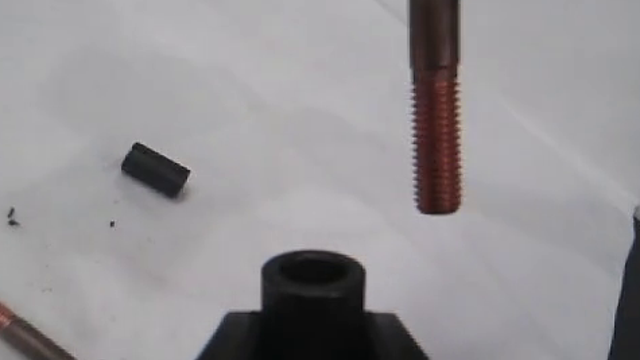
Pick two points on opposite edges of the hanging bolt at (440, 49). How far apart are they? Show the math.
Physical span: about 1.1 cm
Endpoints: (410, 51), (459, 49)
Span in the image = sqrt((459 - 410)^2 + (51 - 49)^2) = 49 px
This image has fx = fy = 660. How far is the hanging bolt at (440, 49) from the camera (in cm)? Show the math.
Depth = focal length * physical span / span in the image = 660 * 1.1 / 49 = 14.8 cm
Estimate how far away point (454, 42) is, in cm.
15.5
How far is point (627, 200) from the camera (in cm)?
64.1
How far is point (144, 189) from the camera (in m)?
0.349
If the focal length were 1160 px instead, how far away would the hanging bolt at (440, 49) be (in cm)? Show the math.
Depth = focal length * physical span / span in the image = 1160 * 1.1 / 49 = 26.0 cm
